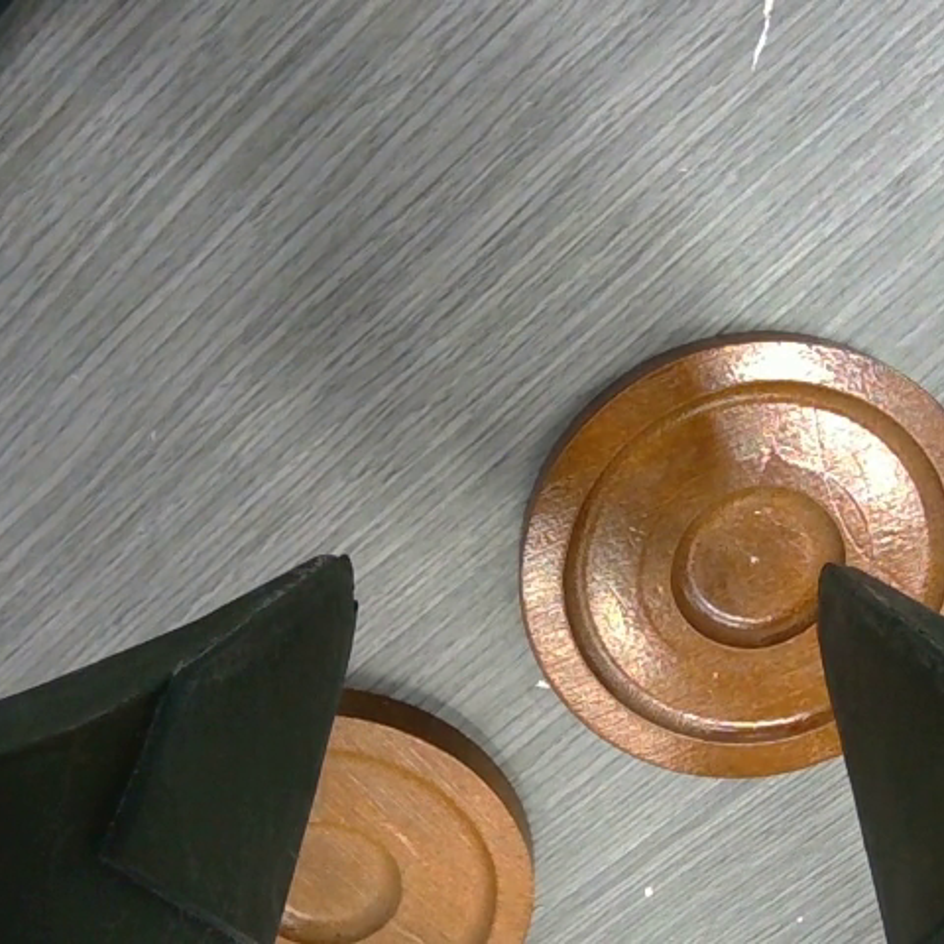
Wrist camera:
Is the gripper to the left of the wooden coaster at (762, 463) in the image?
Yes.
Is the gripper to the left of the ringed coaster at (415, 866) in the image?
No.
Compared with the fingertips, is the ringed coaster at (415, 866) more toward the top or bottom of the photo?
Bottom.
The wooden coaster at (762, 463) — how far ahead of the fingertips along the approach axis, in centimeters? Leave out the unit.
4.1
